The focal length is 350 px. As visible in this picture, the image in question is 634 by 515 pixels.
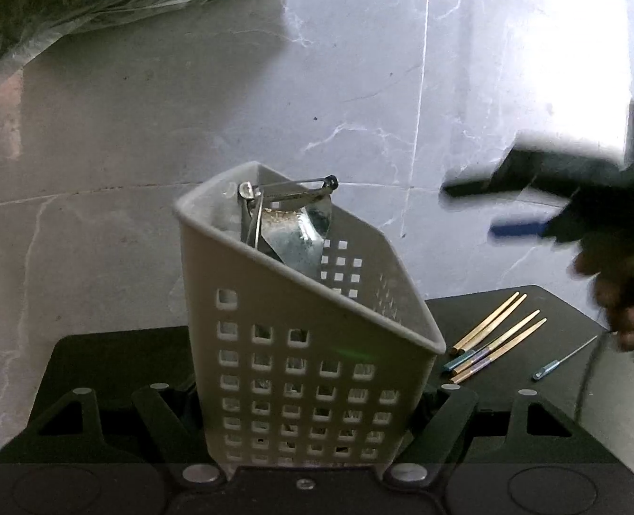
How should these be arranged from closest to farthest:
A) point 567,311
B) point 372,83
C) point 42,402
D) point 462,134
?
point 42,402, point 372,83, point 462,134, point 567,311

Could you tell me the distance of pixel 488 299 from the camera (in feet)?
1.617

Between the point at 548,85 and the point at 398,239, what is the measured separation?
0.333 meters

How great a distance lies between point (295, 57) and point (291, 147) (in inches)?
3.43

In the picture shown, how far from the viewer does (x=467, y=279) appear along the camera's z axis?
0.473m

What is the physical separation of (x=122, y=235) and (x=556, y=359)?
53.3 centimetres

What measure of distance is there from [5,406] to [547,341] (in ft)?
2.435

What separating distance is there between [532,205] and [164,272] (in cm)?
51.6

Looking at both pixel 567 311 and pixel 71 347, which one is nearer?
pixel 71 347

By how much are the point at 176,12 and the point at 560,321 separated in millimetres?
661

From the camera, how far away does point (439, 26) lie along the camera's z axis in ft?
1.028

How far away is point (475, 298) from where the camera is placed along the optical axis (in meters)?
0.490

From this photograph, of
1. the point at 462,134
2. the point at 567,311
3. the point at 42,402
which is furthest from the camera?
the point at 567,311

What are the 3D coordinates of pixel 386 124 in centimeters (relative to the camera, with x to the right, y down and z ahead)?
(7.3, -13.9, 33.9)

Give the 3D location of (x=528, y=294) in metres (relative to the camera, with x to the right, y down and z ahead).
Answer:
(0.373, 0.058, 0.529)

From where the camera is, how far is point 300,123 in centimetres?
30.8

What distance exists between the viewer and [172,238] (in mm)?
302

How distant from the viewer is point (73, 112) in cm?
22.3

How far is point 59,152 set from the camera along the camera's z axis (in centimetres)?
23.0

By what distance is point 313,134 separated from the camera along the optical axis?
317mm

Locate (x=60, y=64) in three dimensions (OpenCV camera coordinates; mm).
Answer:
(-210, -170, 202)

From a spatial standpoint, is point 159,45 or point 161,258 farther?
point 161,258

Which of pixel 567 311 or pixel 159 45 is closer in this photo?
pixel 159 45
